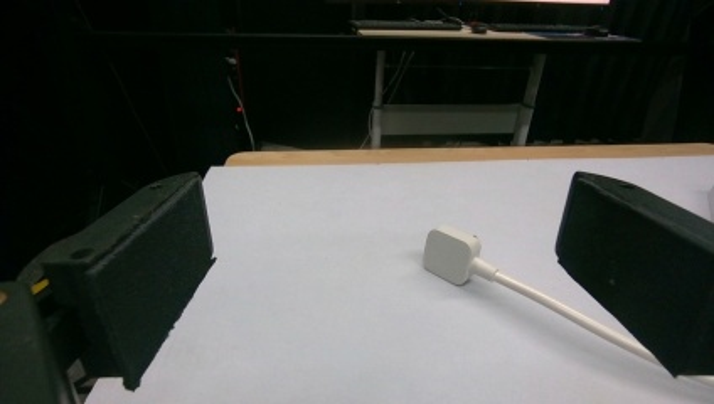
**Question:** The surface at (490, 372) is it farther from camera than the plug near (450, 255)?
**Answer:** no

